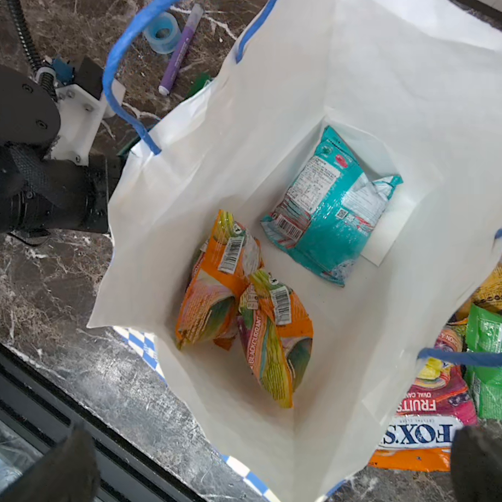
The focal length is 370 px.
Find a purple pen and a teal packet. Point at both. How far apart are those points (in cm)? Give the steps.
Purple pen: pixel (197, 8), depth ~ 53.4 cm
Teal packet: pixel (321, 222), depth ~ 44.0 cm
Difference across the image ~ 34.0 cm
Depth difference = 53.4 - 44.0 = 9.4 cm
Distance = sqrt(difference across the image**2 + depth difference**2) = sqrt(34.0**2 + 9.4**2) = 35.3 cm
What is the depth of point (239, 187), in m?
0.378
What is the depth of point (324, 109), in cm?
41.3
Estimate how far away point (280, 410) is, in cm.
35.3
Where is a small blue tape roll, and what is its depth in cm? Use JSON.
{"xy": [164, 31], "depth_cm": 53.3}
